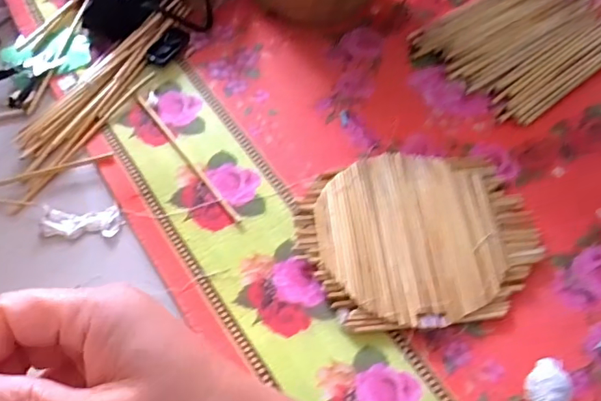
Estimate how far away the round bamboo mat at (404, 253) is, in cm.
86.8
